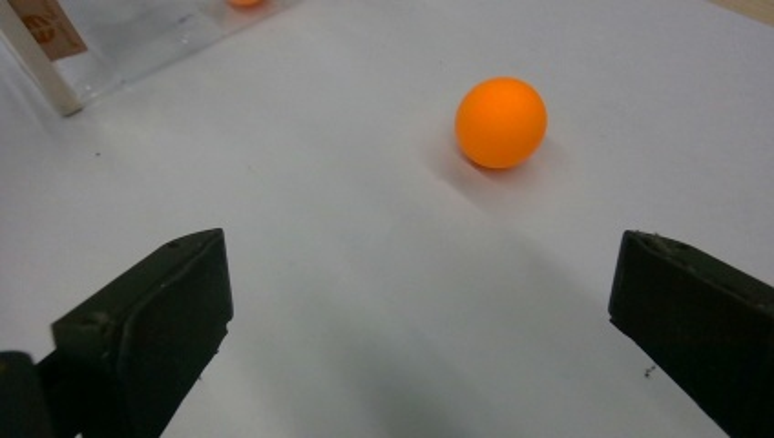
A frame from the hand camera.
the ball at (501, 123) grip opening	4 centimetres.
